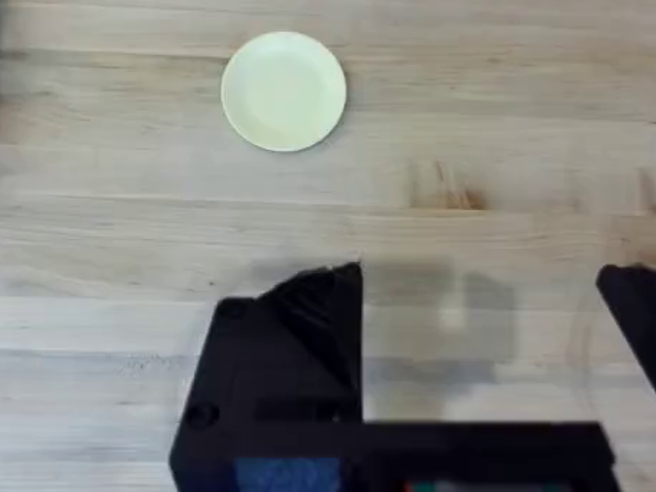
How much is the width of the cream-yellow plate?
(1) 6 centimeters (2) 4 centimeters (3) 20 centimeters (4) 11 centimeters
4
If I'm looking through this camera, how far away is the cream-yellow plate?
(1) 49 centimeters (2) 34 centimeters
1
